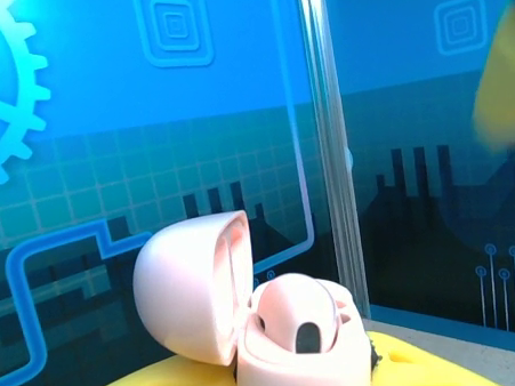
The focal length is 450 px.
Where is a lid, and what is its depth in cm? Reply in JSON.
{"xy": [188, 286], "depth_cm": 6.4}
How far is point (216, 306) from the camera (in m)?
0.06
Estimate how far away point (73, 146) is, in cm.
53.2
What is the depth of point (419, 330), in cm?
76.3
